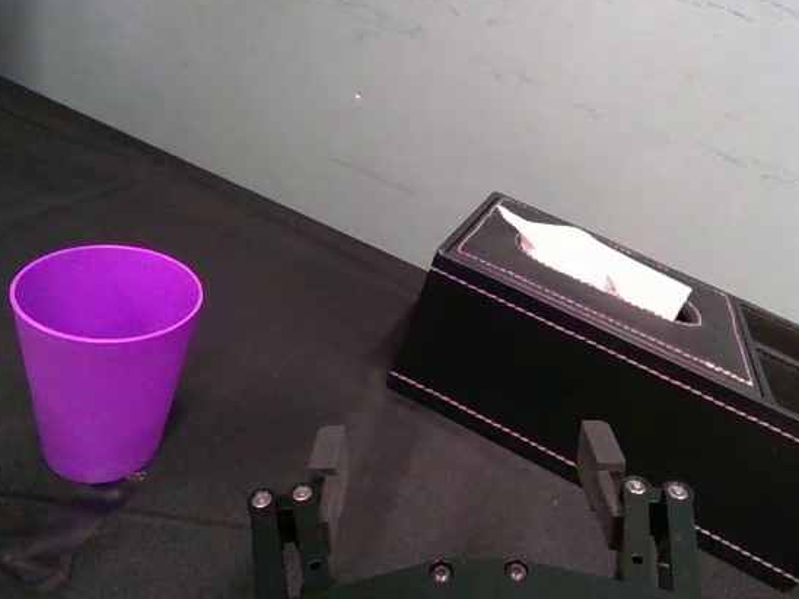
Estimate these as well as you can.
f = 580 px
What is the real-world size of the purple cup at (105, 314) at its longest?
Roughly 93mm
